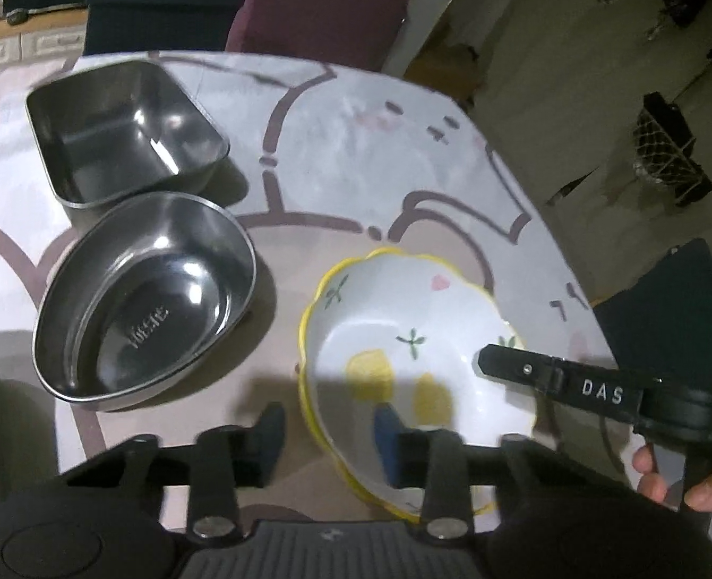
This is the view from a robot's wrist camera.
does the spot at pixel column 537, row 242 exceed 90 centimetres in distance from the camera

No.

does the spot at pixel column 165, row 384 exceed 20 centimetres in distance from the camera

No.

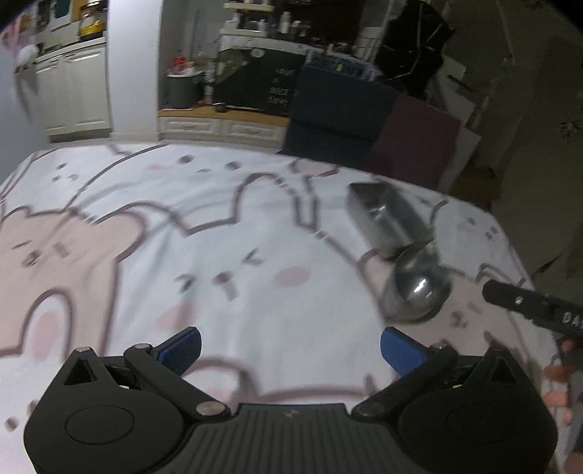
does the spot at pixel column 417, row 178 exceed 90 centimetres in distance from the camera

Yes.

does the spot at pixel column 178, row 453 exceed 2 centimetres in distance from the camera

Yes.

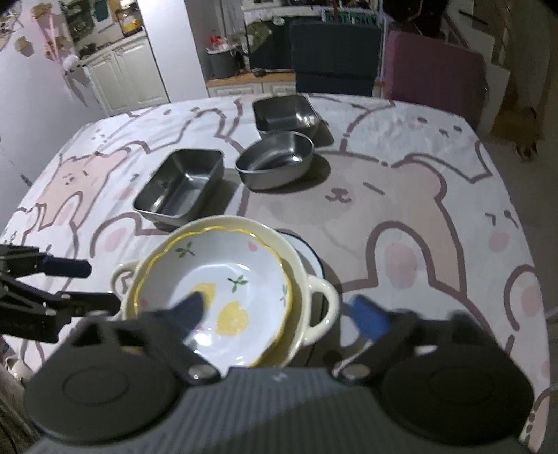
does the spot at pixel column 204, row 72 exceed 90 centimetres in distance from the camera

Yes.

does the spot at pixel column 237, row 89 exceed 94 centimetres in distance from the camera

Yes.

